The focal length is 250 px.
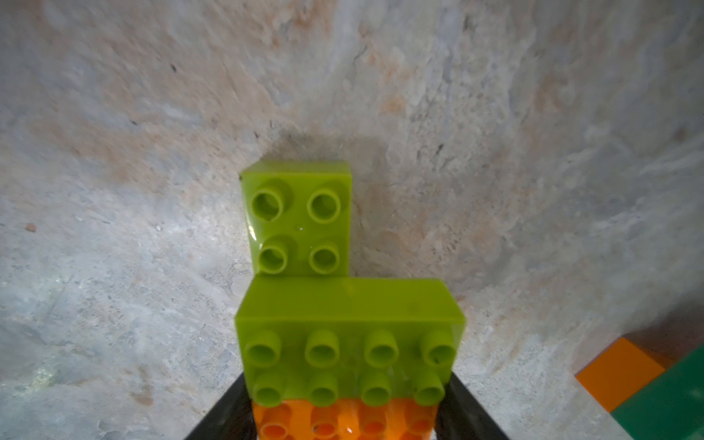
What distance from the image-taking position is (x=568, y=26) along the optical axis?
69mm

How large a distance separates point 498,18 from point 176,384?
182mm

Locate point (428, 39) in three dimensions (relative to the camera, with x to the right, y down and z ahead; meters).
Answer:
(0.024, -0.050, 0.068)

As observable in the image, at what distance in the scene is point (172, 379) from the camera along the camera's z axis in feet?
0.386

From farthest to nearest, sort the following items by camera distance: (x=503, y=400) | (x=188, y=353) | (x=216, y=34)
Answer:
1. (x=503, y=400)
2. (x=188, y=353)
3. (x=216, y=34)

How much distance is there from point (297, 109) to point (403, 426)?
97 mm

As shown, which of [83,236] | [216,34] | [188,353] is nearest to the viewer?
[216,34]

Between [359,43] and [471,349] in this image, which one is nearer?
[359,43]

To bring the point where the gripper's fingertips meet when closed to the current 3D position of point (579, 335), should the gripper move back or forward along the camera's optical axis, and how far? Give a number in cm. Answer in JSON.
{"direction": "forward", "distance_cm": 2.0}

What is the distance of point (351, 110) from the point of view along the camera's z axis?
0.074 m

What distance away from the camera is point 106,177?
80 mm

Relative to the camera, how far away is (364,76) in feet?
0.234

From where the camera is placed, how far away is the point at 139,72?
6.9cm

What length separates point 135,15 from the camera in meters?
0.064

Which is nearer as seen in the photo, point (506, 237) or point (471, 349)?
point (506, 237)

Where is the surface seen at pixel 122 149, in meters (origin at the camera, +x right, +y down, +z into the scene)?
(-0.068, -0.024, 0.076)

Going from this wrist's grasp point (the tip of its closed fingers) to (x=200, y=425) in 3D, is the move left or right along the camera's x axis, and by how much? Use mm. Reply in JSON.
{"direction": "left", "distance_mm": 37}

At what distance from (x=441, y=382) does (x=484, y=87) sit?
0.271 feet

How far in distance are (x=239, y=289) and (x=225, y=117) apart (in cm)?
5.9

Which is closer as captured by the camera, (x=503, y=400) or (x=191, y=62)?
(x=191, y=62)

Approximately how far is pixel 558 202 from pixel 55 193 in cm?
17.3

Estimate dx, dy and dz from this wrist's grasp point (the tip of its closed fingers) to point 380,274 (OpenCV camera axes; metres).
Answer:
(0.015, -0.035, 0.002)

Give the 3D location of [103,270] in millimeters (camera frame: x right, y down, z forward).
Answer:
(-90, 13, 93)

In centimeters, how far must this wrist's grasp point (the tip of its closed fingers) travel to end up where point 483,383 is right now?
8.2

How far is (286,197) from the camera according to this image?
0.220 ft

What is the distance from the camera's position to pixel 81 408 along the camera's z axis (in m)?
0.123

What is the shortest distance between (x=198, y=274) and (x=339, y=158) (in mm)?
67
